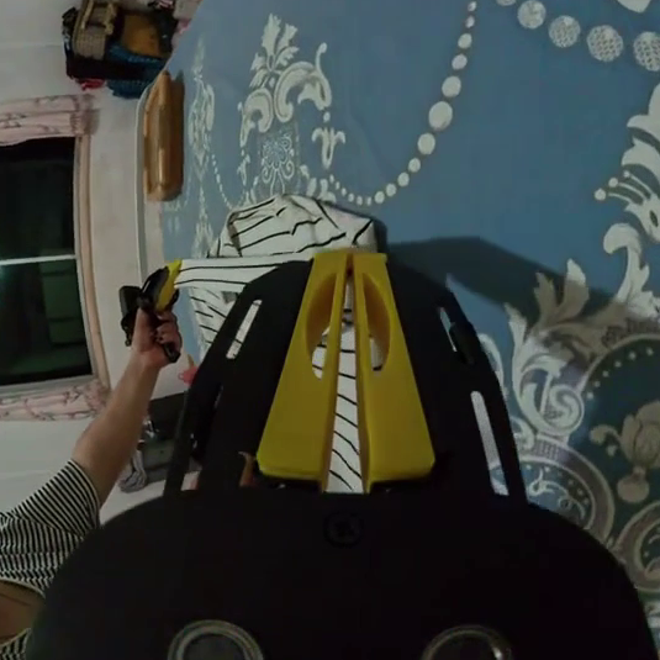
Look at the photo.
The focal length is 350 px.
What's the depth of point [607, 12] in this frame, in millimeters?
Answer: Maybe 126 millimetres.
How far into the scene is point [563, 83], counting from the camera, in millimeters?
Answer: Depth: 179 millimetres.
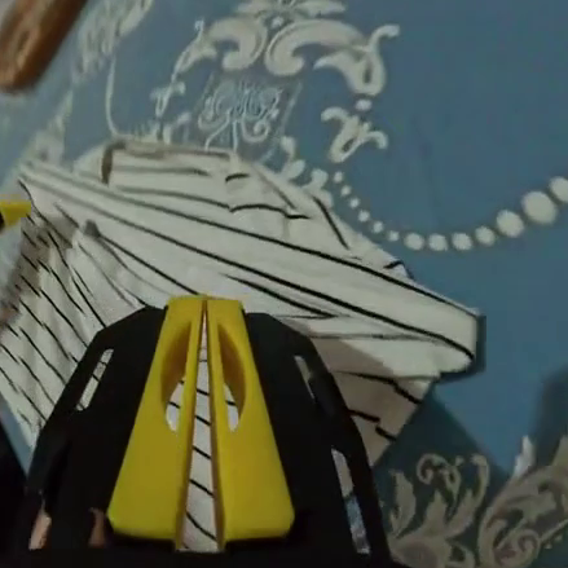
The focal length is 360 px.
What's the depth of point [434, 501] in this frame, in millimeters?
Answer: Maybe 272 millimetres.
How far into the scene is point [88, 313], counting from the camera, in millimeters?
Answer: Depth: 484 millimetres.
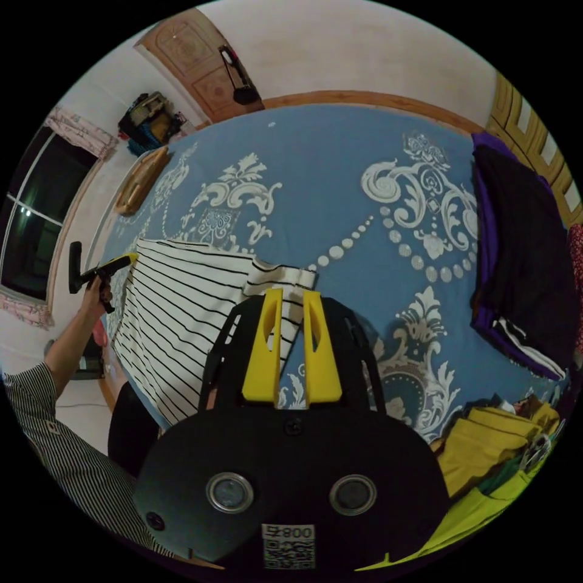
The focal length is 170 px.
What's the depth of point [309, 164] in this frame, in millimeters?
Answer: Maybe 391 millimetres.
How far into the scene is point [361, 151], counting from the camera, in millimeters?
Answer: Depth: 352 millimetres.
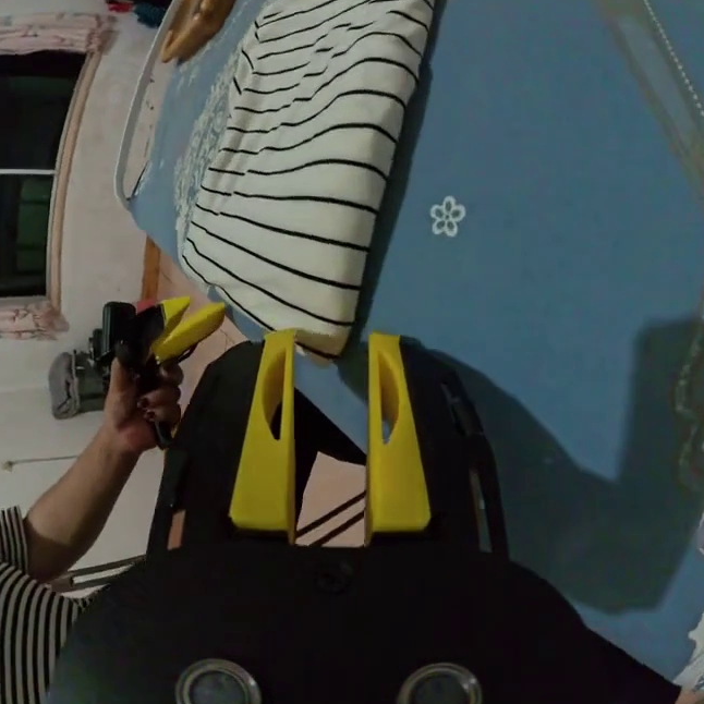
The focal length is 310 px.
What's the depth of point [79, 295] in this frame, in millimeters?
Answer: Maybe 3112 millimetres.
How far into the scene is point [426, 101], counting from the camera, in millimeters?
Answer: Depth: 217 millimetres.
